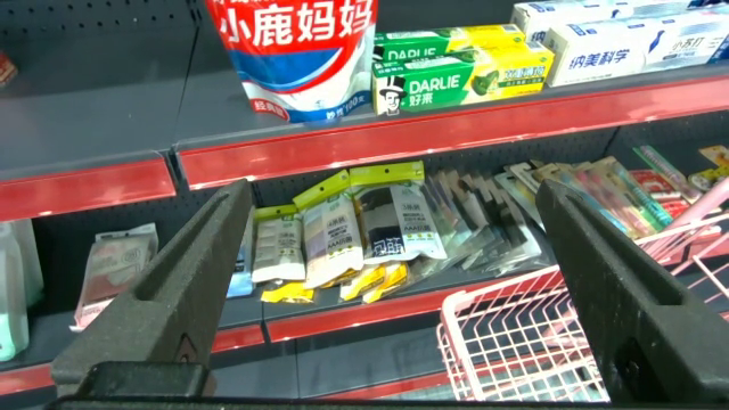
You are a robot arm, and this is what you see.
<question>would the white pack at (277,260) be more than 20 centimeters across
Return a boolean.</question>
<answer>false</answer>
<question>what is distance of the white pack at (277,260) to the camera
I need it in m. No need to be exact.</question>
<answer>about 0.67 meters</answer>
